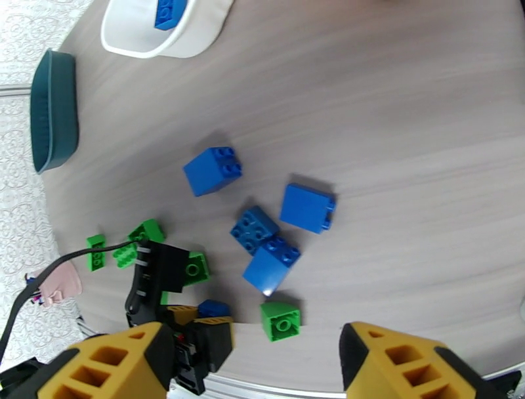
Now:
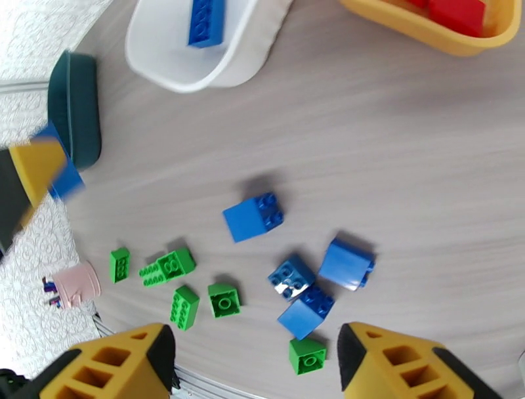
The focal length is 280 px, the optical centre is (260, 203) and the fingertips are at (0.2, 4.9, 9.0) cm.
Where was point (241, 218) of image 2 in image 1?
[200, 171]
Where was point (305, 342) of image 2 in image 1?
[276, 305]
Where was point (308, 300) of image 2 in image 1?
[271, 249]
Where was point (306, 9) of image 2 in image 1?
out of view
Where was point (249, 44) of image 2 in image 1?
[202, 12]
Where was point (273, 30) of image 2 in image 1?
[226, 3]
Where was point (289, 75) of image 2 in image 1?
[241, 40]
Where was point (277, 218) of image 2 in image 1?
[234, 169]
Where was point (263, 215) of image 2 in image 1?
[219, 163]
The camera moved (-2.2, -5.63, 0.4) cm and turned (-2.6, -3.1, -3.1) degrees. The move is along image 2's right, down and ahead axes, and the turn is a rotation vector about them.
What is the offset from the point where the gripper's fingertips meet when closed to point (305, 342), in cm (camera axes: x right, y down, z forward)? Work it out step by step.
Same point in image 1: (276, 305)
Lens distortion: too large to triangulate
Estimated depth ≈ 26.2 cm
Right of the camera ≈ 4.8 cm
Down from the camera ≈ 14.7 cm
From the fingertips = (right, down, depth) - fingertips = (4.8, 14.7, 26.2) - (0.2, 4.9, 9.0) = (4.6, 9.8, 17.2) cm
Between the fingers? no
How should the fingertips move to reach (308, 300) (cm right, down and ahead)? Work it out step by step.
Same point in image 1: (271, 249)
Lens distortion: too large to triangulate
Estimated depth ≈ 22.7 cm
Right of the camera ≈ 4.2 cm
Down from the camera ≈ 8.4 cm
From the fingertips = (right, down, depth) - fingertips = (4.2, 8.4, 22.7) - (0.2, 4.9, 9.0) = (4.0, 3.5, 13.7) cm
Between the fingers? no
